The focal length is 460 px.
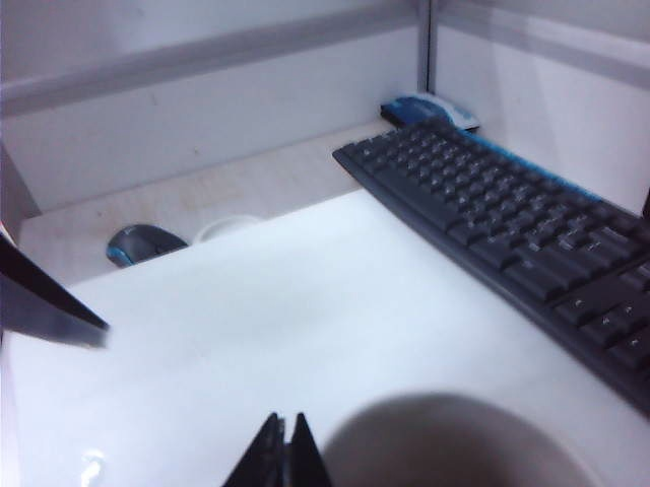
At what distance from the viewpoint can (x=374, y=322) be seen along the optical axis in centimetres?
32.7

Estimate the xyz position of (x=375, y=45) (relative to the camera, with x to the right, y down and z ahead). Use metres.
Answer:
(0.061, -0.270, 0.635)

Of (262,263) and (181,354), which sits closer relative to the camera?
(181,354)

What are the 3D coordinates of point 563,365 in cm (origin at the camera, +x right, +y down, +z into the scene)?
(14.1, 7.5, 28.2)

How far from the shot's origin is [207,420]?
0.918 ft

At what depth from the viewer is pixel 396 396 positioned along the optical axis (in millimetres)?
279

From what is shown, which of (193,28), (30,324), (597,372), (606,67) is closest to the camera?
(30,324)

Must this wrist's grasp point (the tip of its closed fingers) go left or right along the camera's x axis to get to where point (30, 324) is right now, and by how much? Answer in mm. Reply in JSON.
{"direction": "left", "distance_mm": 84}

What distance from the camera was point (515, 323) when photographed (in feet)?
1.022

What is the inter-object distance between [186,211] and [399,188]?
10.21 inches

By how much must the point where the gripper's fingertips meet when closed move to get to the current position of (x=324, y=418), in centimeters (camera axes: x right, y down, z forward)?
(0.5, 6.7, 17.7)

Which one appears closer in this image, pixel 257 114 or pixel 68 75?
pixel 68 75

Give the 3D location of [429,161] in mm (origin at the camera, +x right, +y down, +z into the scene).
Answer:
(96, -79, 452)

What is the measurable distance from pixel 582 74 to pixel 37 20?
55.8 cm

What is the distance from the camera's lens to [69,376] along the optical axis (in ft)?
1.037

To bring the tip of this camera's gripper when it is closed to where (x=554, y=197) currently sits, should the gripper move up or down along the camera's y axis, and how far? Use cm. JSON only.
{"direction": "up", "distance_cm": 7.3}

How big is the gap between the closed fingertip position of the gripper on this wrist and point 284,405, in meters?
0.198

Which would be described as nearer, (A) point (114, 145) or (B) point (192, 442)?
(B) point (192, 442)

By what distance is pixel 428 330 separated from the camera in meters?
0.315

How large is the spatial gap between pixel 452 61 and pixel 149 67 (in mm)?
396

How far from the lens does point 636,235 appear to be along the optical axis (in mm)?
327

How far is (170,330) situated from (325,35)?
43.6 cm

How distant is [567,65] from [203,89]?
0.410 metres

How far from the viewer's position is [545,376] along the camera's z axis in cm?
27.7

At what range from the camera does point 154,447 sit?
269mm

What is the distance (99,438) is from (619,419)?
0.976 feet

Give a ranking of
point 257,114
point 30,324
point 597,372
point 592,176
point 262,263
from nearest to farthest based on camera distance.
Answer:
1. point 30,324
2. point 597,372
3. point 262,263
4. point 592,176
5. point 257,114
